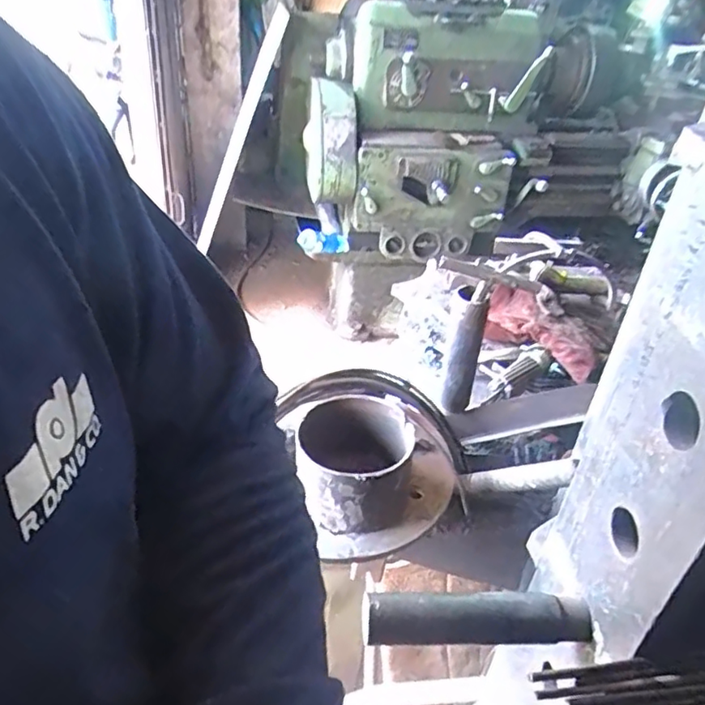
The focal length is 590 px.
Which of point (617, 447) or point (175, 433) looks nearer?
point (175, 433)

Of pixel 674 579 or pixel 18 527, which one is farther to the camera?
pixel 674 579

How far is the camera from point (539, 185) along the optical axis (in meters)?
1.959

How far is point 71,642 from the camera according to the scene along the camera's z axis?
207mm

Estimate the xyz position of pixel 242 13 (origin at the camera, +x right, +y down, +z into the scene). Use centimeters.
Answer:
(-42.5, -131.1, 229.6)

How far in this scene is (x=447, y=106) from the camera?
1913 millimetres

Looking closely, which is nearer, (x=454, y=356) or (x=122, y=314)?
(x=122, y=314)

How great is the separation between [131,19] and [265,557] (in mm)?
2099

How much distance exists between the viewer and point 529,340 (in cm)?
85.2

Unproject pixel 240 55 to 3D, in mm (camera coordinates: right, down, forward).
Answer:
(-443, -1173, 2345)

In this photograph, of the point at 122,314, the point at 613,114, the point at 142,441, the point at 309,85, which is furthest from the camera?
the point at 613,114

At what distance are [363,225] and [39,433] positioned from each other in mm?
1971

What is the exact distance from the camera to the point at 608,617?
0.389 m

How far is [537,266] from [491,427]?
0.371 metres

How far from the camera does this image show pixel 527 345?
0.847 metres

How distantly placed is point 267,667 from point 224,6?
248.7 centimetres

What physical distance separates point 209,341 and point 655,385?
0.830 ft

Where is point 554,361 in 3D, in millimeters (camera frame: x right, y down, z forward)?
(283, 13, 832)

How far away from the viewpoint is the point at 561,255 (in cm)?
90.9

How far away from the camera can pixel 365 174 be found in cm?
195.3

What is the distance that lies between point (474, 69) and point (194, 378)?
1.847m

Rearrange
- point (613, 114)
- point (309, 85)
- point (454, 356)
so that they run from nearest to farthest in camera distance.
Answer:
point (454, 356) → point (309, 85) → point (613, 114)

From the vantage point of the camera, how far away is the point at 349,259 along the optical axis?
2318 millimetres
